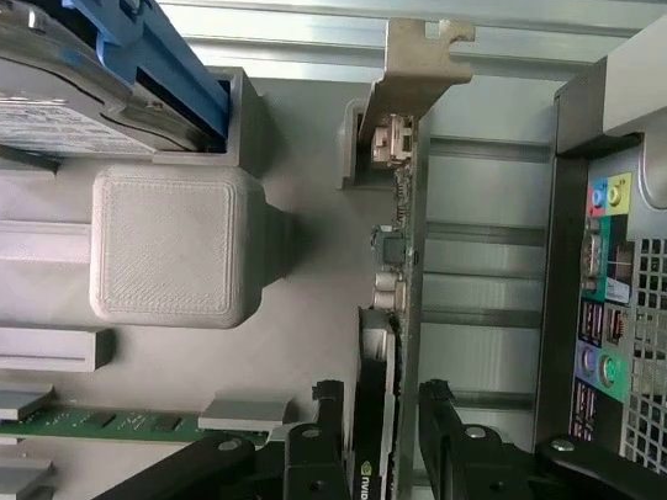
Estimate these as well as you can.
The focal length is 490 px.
Report the depth value at the surface at (238,376). Measure in mm. Return JSON.
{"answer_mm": 227}

Checking: how far is the surface at (543,238) from my camera right now in mm? Return JSON.
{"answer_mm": 226}

Can you estimate how far the surface at (391,439) is from the surface at (543,238) in mm? Return JSON.
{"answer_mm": 132}

How far is it from the surface at (181,228) over to the surface at (202,458) in mm? Return JSON.
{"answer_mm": 46}

Give the 3D distance separating the surface at (385,14) and the surface at (238,376). Measure in mm. Return JSON.
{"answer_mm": 183}

